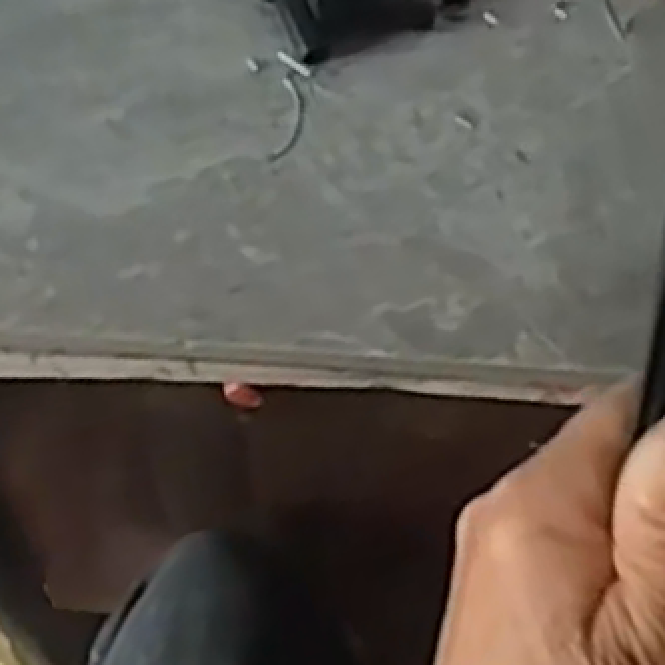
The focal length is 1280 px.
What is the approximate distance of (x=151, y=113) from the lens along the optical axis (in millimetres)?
408

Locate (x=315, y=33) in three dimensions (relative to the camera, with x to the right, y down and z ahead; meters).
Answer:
(-0.006, -0.098, 0.416)

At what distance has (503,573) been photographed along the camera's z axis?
0.252 meters

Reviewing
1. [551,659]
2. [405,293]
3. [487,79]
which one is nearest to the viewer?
[551,659]

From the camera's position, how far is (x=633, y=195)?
0.397 m

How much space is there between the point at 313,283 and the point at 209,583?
0.798ft

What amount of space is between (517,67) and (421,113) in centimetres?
4.0

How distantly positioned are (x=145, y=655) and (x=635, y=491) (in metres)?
0.368

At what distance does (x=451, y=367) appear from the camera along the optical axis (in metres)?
0.371

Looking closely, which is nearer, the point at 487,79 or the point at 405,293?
the point at 405,293

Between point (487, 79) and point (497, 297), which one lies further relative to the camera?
point (487, 79)

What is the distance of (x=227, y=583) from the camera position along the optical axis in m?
0.576

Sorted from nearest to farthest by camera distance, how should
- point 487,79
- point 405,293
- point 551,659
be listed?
1. point 551,659
2. point 405,293
3. point 487,79

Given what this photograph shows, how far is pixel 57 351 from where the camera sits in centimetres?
37.9

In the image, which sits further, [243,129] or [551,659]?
[243,129]

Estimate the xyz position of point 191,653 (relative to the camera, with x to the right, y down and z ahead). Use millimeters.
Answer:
(-59, 135, 556)

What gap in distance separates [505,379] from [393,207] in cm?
6.5

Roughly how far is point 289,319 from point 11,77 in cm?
12.7

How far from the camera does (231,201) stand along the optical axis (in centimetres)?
39.3

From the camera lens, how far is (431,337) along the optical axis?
37.2cm

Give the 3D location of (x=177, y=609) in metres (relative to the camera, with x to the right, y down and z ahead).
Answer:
(-0.067, 0.121, 0.576)

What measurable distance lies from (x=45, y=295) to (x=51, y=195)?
36mm

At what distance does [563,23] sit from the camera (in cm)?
43.2
